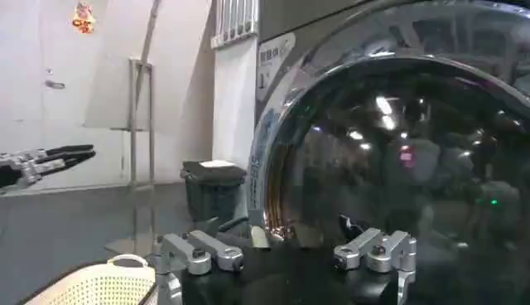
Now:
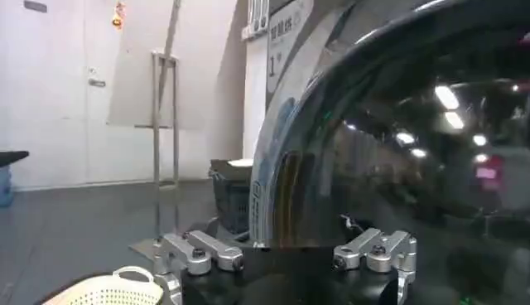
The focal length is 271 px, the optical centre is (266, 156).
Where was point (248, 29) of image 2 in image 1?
[217, 38]
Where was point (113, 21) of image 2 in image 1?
[74, 22]
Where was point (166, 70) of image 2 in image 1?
[143, 75]
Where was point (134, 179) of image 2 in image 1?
[97, 184]
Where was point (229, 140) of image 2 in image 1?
[199, 141]
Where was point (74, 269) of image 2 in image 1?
[51, 271]
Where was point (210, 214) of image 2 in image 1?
[183, 214]
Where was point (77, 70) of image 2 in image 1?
[33, 70]
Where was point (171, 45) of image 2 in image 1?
[147, 53]
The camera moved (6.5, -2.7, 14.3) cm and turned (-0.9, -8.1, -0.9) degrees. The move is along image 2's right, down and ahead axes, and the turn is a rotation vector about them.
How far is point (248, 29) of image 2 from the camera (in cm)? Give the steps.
Match in image 1: (217, 38)
Lens distortion: small
Corrected for the turn = (217, 38) rotated by (0.9, 8.1, 0.9) degrees = (257, 34)
Disparity in x = 257 - 248 = 9 px, too small to triangulate
Estimated depth ~ 198.8 cm
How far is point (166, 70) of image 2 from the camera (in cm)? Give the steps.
Match in image 1: (143, 75)
Lens distortion: small
Corrected for the turn = (143, 75) rotated by (0.9, 8.1, 0.9) degrees = (187, 73)
Disparity in x = 187 - 166 = 21 px
Pixels from centre = 187 - 266 = -79 px
Depth = (focal length * move right - pixels from centre * move ahead) / disparity = (271 * 6.5 - (-79) * 14.3) / 21 = (1761.5 - (-1129.7)) / 21 = 2891.2 / 21 = 137.7 cm
